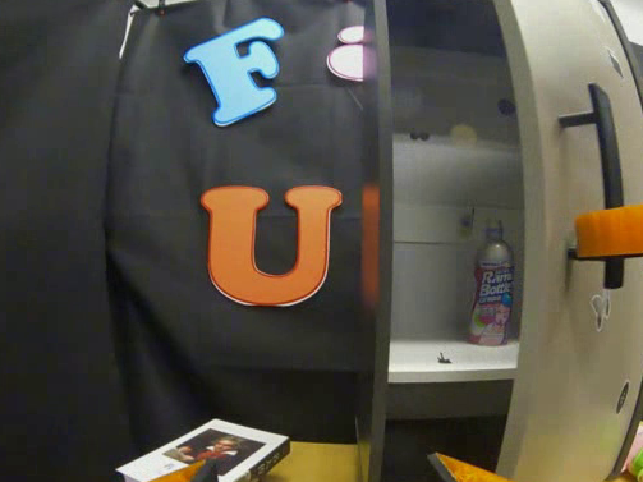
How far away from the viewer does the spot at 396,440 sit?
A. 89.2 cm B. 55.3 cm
B.
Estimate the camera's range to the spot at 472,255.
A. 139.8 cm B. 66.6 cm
B.
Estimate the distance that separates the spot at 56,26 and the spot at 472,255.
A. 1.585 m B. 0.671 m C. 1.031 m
C.
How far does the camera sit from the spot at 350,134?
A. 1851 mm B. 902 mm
B.
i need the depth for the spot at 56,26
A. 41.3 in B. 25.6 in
B.
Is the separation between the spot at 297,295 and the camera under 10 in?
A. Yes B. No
B.
